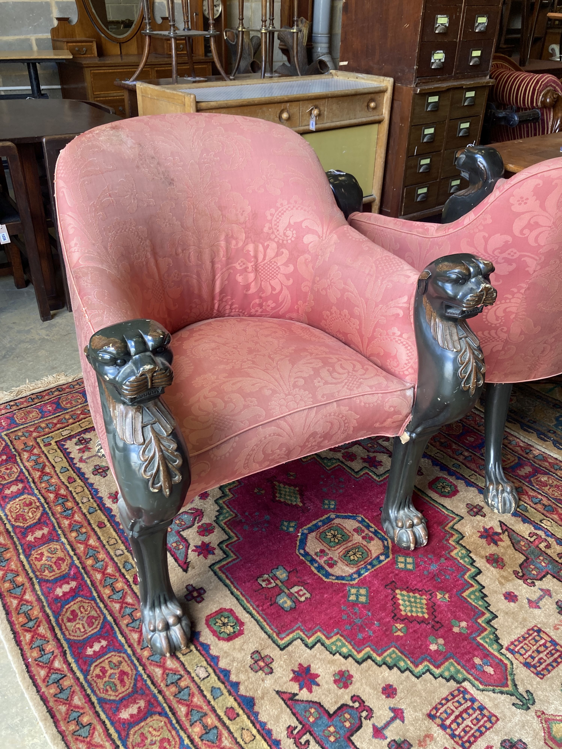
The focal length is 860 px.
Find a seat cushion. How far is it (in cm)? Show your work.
Location: (273, 396)
Edge pixels: (165, 398), (412, 392)
Apparent size = √((412 - 165)² + (398 - 392)²) = 247 px
True size ≈ 47.2 cm
Depth = focal length × true size / apparent size = 860 × 47.2 / 247 = 164.3 cm
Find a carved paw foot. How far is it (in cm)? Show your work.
Location: (166, 625)
Edge pixels: (160, 593), (170, 655)
Apparent size = √((170 - 160)² + (655 - 593)²) = 63 px
True size ≈ 11.9 cm
Depth = focal length × true size / apparent size = 860 × 11.9 / 63 = 162.4 cm
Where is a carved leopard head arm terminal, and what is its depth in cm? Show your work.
Location: (139, 395)
Edge pixels: (120, 323), (166, 495)
Apparent size = √((166 - 120)² + (495 - 323)²) = 178 px
True size ≈ 28.5 cm
Depth = focal length × true size / apparent size = 860 × 28.5 / 178 = 137.7 cm
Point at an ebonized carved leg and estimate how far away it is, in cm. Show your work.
Location: (145, 464)
Edge pixels: (130, 320), (168, 655)
Apparent size = √((168 - 130)² + (655 - 320)²) = 337 px
True size ≈ 55.2 cm
Depth = focal length × true size / apparent size = 860 × 55.2 / 337 = 140.9 cm
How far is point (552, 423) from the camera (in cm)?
232.6
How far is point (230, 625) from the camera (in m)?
1.700
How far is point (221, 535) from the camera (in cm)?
190.5
